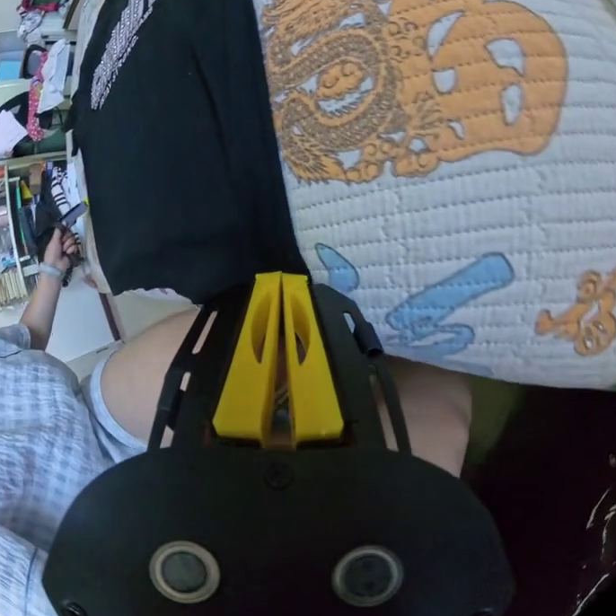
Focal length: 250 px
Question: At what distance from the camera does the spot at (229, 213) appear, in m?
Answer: The depth is 0.182 m.

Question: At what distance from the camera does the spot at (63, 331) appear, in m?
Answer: The depth is 1.982 m.

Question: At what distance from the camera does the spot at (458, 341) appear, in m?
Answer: The depth is 0.136 m.

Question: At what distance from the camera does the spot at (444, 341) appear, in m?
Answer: The depth is 0.141 m.

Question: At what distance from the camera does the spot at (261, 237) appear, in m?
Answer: The depth is 0.174 m.

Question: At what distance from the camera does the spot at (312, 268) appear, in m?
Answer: The depth is 0.160 m.

